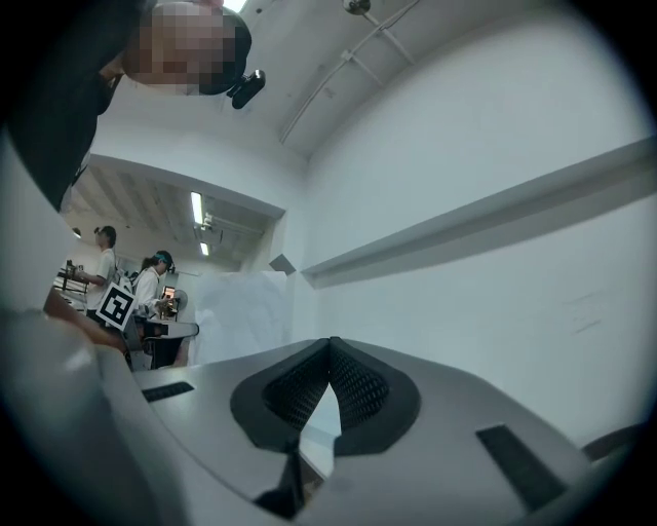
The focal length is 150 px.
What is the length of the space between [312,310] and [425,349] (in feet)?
3.206

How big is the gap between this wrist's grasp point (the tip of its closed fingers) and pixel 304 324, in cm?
129.2

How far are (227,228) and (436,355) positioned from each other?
4.224m

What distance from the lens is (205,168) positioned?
111.2cm

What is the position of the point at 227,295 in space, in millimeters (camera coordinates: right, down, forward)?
(-211, 70, 285)

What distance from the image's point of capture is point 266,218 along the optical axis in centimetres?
350.3

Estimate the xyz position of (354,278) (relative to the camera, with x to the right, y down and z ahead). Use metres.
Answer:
(0.178, 0.120, 1.066)

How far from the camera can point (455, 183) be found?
19.35 inches

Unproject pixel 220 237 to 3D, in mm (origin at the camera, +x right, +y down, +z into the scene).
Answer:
(-2918, -639, 3641)

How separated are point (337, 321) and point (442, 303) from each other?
2.409 ft

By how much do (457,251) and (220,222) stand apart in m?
3.831

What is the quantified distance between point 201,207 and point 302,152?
2.272 m

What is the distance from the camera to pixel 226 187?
122.3 cm

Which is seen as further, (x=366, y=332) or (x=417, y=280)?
(x=366, y=332)

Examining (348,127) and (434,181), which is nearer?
(434,181)

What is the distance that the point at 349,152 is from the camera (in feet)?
3.867

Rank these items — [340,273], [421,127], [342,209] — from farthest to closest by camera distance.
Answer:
[340,273]
[342,209]
[421,127]

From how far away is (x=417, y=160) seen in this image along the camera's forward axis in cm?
65.3

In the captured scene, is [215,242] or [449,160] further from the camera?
[215,242]

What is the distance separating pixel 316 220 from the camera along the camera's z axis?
4.456 feet

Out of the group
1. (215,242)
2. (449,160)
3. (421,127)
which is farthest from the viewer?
(215,242)

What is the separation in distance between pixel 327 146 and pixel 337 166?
1.957ft

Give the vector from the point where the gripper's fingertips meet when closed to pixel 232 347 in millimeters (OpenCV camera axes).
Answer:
(-185, 118, 150)

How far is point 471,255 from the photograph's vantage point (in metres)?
0.526

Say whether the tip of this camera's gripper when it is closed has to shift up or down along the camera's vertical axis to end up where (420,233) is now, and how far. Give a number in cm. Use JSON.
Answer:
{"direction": "up", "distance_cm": 19.0}

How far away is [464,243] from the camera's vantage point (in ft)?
1.833

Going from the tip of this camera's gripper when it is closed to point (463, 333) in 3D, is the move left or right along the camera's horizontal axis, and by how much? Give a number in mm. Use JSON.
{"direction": "right", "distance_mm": 560}
